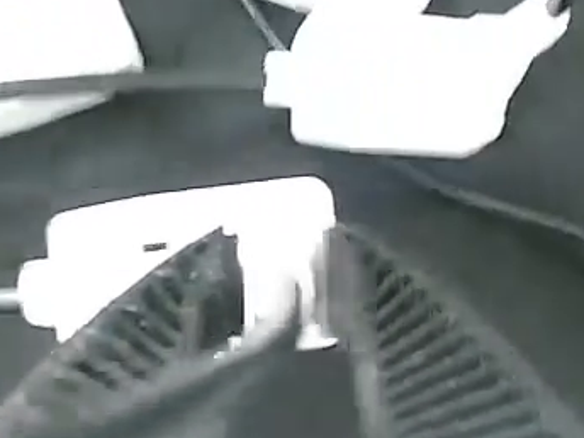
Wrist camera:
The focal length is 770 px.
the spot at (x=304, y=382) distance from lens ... 19 centimeters
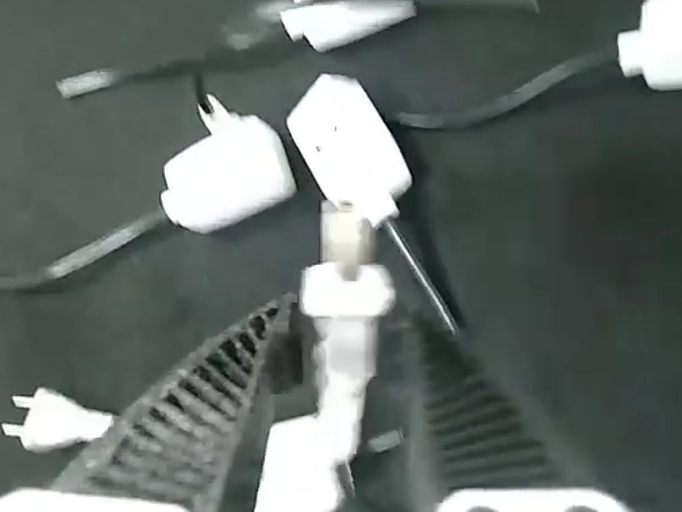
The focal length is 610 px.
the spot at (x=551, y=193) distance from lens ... 22 centimeters
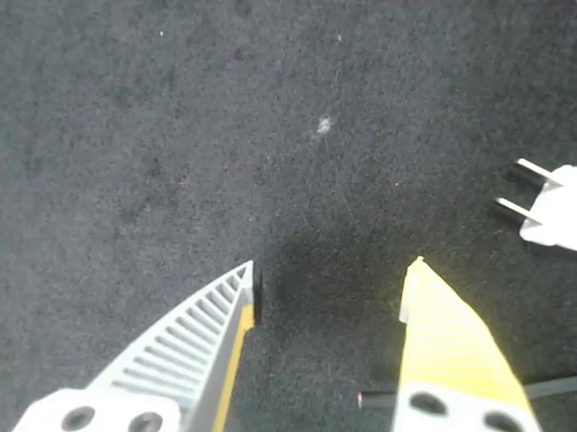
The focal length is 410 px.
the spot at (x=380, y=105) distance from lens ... 13 centimeters
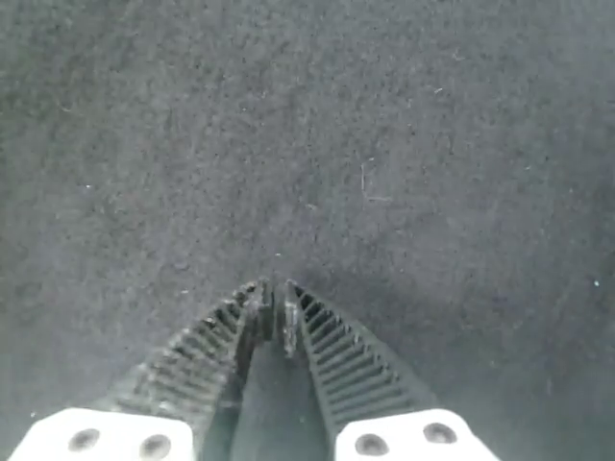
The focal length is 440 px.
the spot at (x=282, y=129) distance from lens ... 15 centimeters
